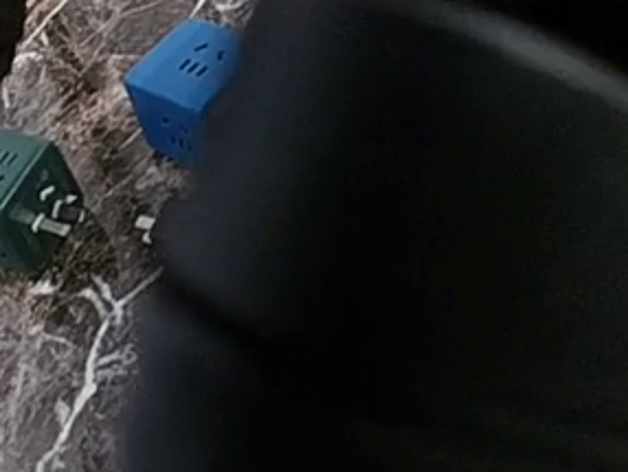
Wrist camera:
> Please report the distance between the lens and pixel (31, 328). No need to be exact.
about 15 inches
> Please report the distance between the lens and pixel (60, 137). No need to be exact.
about 18 inches
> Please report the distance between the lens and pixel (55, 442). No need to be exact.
about 13 inches
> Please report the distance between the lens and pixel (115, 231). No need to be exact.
about 16 inches
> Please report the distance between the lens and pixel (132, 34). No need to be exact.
about 20 inches
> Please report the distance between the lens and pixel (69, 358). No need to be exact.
about 14 inches
